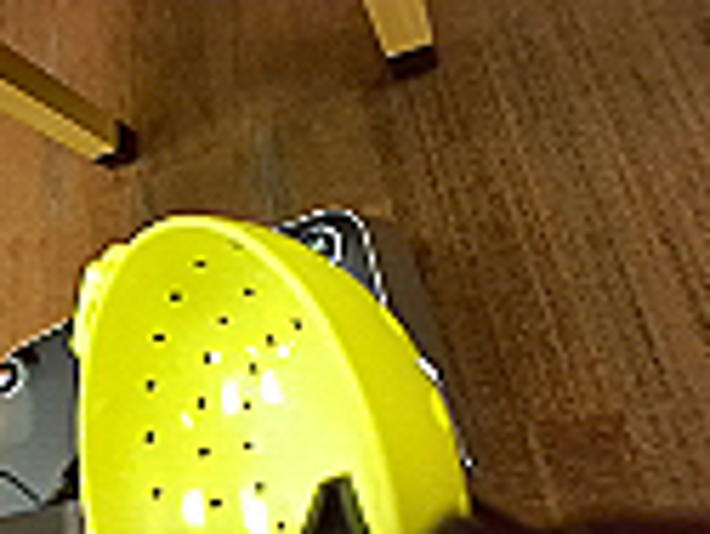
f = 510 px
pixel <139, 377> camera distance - 187 millimeters
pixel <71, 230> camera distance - 1152 millimeters
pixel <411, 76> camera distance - 887 millimeters
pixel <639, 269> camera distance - 710 millimeters
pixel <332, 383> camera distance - 199 millimeters
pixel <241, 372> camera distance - 203 millimeters
